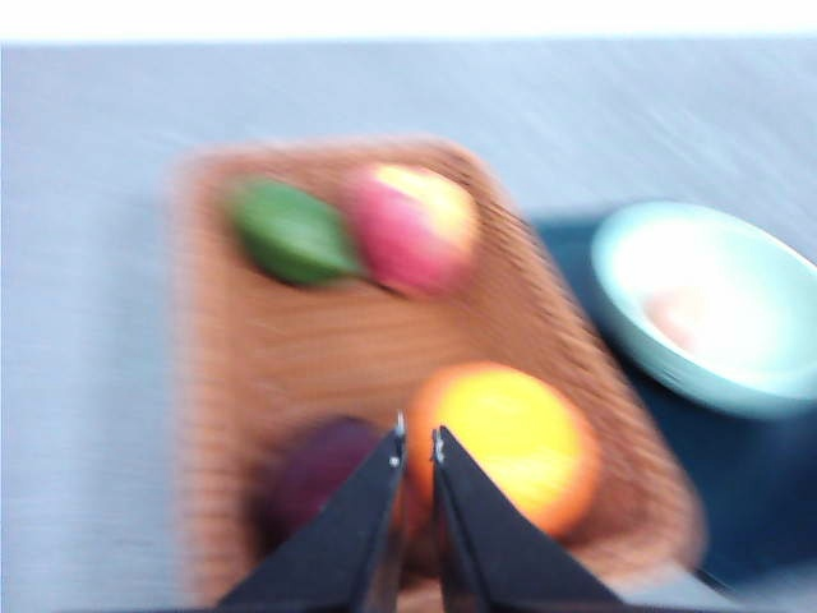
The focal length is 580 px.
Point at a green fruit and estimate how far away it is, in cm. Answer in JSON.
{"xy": [296, 236], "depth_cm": 34.1}
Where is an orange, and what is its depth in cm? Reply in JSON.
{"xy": [531, 441], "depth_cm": 24.5}
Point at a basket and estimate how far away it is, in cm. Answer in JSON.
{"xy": [278, 356], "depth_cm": 33.7}
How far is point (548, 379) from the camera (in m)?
0.307
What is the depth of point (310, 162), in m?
0.382
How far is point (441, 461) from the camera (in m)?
0.108
